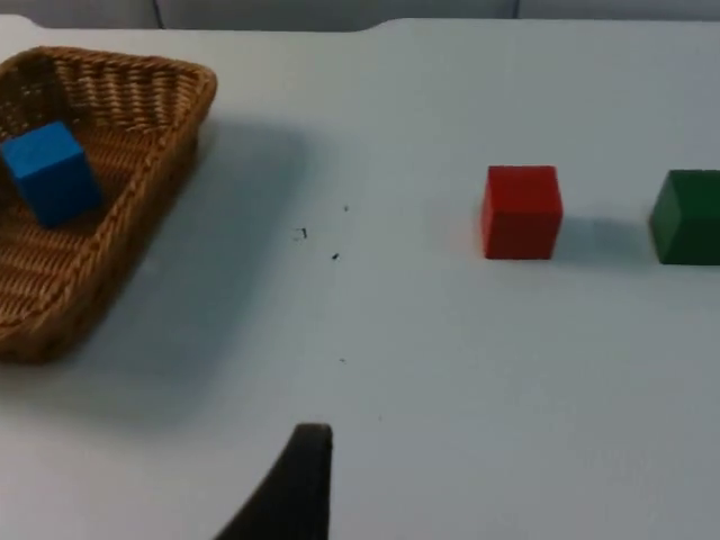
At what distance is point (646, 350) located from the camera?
45.9 centimetres

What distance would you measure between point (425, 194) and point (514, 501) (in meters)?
0.27

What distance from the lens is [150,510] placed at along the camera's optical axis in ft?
1.31

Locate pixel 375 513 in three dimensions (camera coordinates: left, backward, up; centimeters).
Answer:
(-0.9, -39.4, -12.8)

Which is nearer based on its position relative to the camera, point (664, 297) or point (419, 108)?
point (664, 297)

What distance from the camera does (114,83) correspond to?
600 millimetres

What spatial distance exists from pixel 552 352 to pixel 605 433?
64 millimetres

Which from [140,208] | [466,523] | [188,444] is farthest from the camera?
[140,208]

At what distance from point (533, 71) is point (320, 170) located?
9.72 inches

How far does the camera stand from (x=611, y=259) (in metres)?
0.51

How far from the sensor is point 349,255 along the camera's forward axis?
525 millimetres

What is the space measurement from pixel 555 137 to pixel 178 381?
0.38 metres

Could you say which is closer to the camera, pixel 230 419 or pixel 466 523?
pixel 466 523

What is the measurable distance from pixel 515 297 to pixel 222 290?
0.21m

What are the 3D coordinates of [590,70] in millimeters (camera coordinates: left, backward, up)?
(-224, -671, 213)

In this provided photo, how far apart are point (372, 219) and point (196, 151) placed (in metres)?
0.18

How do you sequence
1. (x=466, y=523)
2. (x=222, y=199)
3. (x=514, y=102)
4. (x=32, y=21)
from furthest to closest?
(x=32, y=21) → (x=514, y=102) → (x=222, y=199) → (x=466, y=523)

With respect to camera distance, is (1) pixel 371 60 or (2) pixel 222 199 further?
(1) pixel 371 60

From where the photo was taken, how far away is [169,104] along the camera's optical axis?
598mm

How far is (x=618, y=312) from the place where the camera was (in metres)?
0.48

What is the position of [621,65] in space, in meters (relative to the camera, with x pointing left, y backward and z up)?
(-0.256, -0.675, 0.219)

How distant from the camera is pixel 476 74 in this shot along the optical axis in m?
0.67

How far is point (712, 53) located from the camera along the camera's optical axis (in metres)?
0.68
